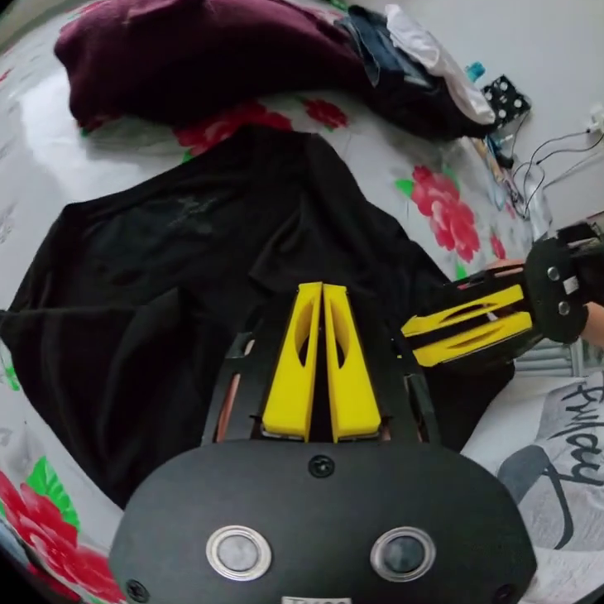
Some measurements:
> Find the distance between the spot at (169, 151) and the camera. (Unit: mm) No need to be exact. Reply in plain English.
The spot at (169, 151) sits about 218 mm away.
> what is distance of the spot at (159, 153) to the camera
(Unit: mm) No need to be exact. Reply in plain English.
The camera is 213 mm from the spot at (159, 153).
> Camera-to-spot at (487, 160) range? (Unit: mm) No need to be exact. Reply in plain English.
About 663 mm from the camera.
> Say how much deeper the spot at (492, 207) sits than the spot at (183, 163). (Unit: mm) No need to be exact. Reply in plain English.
About 334 mm.
